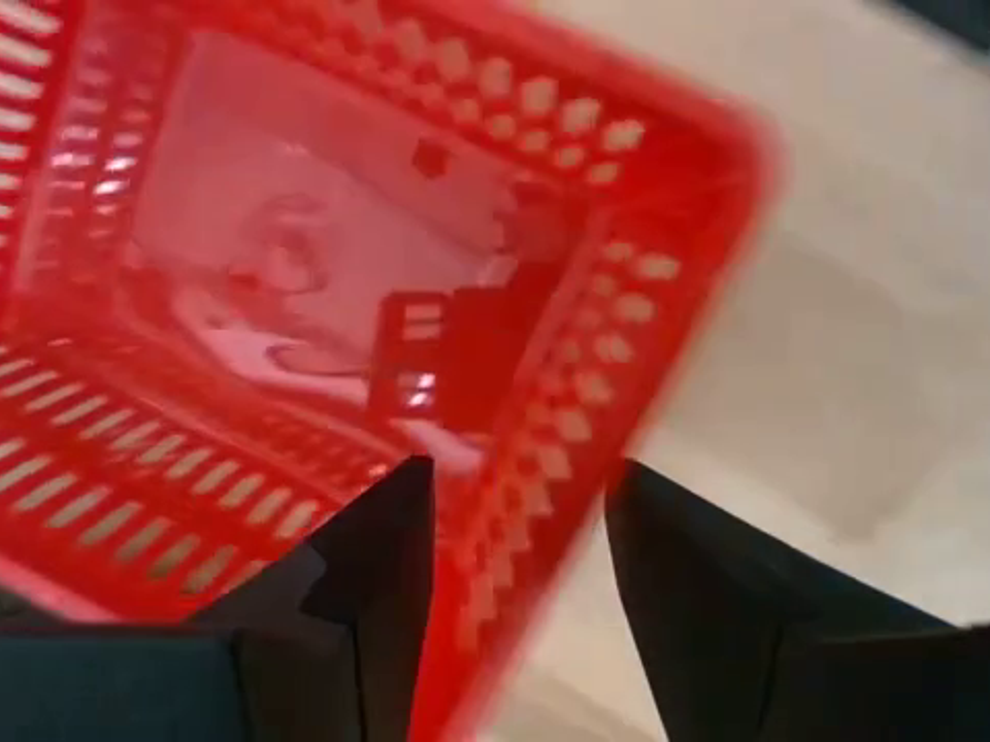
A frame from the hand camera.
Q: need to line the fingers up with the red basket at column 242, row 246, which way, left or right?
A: Left.
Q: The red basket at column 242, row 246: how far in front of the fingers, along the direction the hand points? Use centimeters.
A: Around 6.7 centimeters to go.
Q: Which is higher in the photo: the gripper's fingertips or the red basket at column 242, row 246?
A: The red basket at column 242, row 246 is higher in the photo.
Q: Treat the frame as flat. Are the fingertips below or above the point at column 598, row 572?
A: In the frame, the fingertips are above the point at column 598, row 572.
